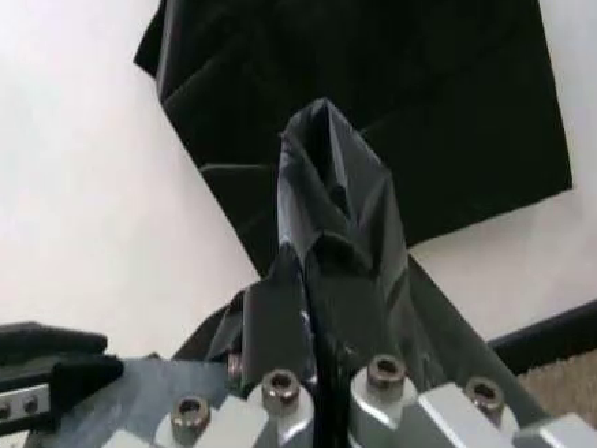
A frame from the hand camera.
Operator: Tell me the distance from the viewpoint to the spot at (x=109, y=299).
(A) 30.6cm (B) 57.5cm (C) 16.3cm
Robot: B
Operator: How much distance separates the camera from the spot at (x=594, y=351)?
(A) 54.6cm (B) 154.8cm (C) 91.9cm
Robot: A
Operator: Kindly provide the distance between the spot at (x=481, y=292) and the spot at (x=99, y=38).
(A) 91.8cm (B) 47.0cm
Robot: B
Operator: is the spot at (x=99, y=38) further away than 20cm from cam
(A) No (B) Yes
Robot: B
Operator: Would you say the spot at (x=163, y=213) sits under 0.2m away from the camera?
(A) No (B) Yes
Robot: A
